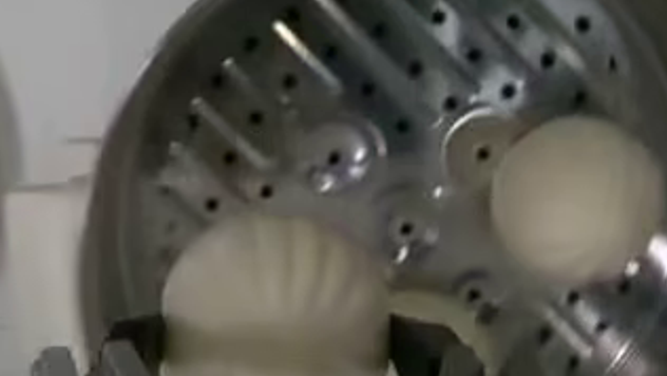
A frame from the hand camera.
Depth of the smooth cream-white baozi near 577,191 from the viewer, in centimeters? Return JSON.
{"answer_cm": 30}
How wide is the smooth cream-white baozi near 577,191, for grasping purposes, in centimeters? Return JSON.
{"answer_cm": 7}
